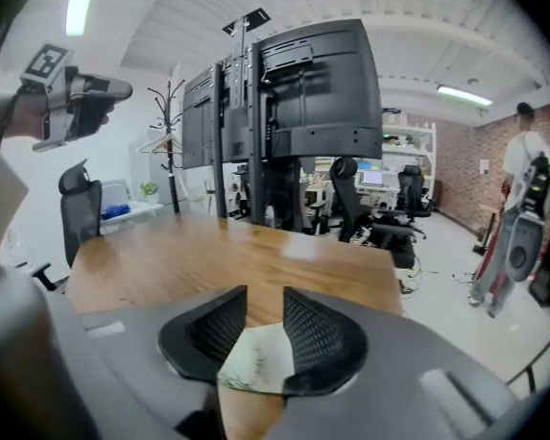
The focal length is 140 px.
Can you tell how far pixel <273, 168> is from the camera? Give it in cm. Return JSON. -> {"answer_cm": 102.6}
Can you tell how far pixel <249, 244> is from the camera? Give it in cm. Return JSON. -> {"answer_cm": 37.7}
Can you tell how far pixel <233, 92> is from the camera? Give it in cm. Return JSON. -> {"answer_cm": 47.4}
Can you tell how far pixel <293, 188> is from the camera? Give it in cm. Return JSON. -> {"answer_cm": 98.3}
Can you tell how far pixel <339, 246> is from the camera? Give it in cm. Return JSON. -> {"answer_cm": 35.1}
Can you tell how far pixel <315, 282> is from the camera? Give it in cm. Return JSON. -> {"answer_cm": 23.5}
